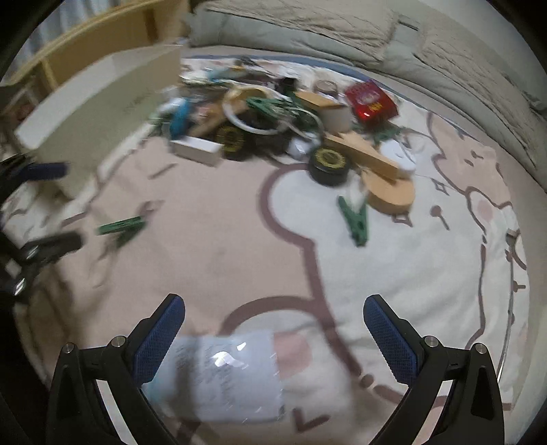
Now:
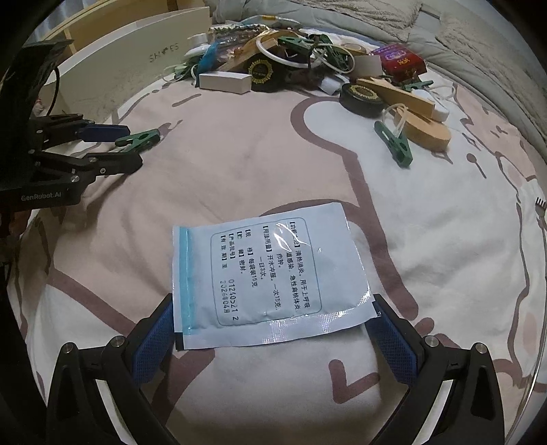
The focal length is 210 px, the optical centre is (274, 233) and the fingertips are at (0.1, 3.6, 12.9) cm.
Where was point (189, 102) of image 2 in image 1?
[165, 175]
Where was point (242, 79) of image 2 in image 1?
[213, 153]
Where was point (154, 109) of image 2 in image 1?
[133, 180]
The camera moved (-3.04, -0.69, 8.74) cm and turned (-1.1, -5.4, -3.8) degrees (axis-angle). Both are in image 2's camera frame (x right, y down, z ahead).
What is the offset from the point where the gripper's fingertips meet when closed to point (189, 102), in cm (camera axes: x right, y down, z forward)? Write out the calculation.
Same point in image 1: (165, 175)
Lens distortion: too large to triangulate
Estimated depth ≈ 19.2 cm
Right of the camera ≈ -9.8 cm
Down from the camera ≈ -15.0 cm
Offset = (right, down, depth) - fingertips = (-9.8, -15.0, 19.2) - (0.1, 3.6, 12.9) = (-9.9, -18.6, 6.3) cm
Between the fingers? no
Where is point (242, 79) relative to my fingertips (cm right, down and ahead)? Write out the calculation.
Same point in image 1: (213, 153)
Lens distortion: too large to triangulate
Estimated depth ≈ 18.5 cm
Right of the camera ≈ -3.5 cm
Down from the camera ≈ -17.0 cm
Offset = (right, down, depth) - fingertips = (-3.5, -17.0, 18.5) - (0.1, 3.6, 12.9) = (-3.6, -20.6, 5.6) cm
Between the fingers? no
